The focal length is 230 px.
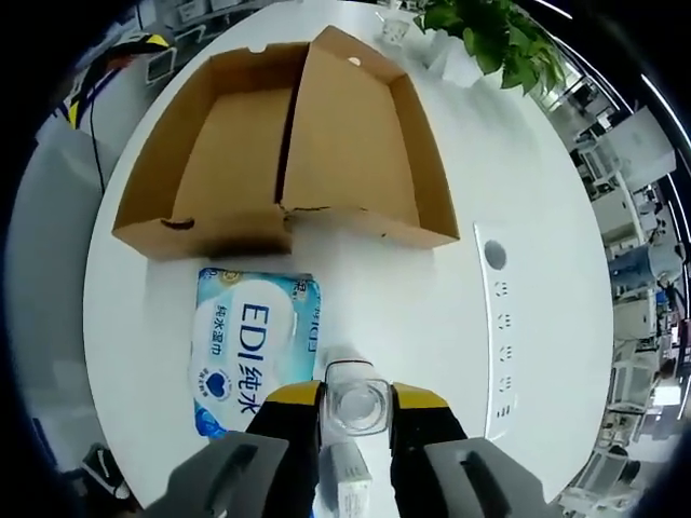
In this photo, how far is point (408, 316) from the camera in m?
0.222

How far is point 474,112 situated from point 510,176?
0.543 ft

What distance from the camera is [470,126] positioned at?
0.312 m

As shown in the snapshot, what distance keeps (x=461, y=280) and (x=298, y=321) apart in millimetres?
185

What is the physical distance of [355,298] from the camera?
215mm

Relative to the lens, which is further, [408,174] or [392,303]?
[408,174]

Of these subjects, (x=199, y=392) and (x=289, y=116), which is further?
(x=289, y=116)

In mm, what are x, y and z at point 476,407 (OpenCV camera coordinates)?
(145, 157, 217)

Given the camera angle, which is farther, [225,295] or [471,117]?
[471,117]

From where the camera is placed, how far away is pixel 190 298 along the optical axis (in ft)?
0.599

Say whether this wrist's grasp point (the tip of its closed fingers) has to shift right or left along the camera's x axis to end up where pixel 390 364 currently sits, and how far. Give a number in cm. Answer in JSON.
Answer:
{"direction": "right", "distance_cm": 2.1}

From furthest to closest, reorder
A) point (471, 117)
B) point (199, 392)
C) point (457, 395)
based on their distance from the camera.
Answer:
point (471, 117), point (457, 395), point (199, 392)

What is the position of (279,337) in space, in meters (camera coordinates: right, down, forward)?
(-0.051, 0.038, 0.138)

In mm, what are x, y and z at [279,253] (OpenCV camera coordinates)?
(-73, -23, 204)

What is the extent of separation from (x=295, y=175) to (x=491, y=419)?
34.2cm

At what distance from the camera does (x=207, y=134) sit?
0.215 meters

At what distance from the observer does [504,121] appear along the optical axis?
356 millimetres

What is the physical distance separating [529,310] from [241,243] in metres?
0.361

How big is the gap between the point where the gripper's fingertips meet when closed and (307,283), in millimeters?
79

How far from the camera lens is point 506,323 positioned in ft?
0.803

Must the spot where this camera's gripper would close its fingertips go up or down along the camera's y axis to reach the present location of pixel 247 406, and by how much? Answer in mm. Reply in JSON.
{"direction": "down", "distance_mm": 27}

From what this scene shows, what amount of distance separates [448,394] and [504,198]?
29.5cm

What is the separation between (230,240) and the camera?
157 millimetres

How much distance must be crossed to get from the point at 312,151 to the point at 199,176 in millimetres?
168

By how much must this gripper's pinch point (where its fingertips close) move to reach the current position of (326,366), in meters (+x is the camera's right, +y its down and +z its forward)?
(-0.040, 0.026, 0.070)

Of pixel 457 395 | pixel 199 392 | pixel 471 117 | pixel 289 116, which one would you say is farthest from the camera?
pixel 471 117

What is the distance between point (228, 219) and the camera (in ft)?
0.408
